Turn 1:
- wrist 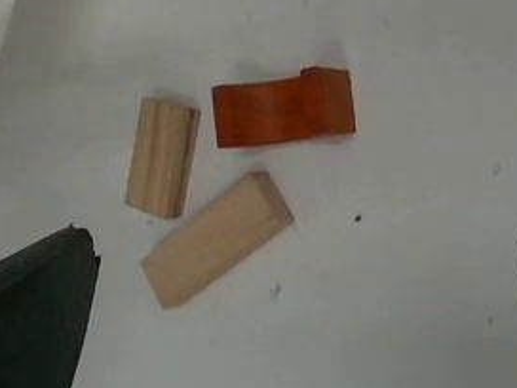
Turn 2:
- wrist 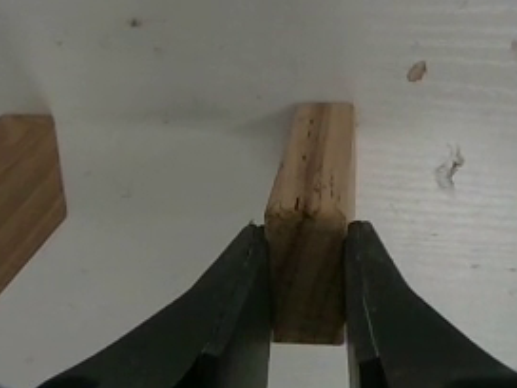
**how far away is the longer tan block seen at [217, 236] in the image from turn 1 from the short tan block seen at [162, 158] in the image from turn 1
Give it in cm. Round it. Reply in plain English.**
The actual distance between the short tan block seen at [162, 158] in the image from turn 1 and the longer tan block seen at [217, 236] in the image from turn 1 is close to 5 cm.

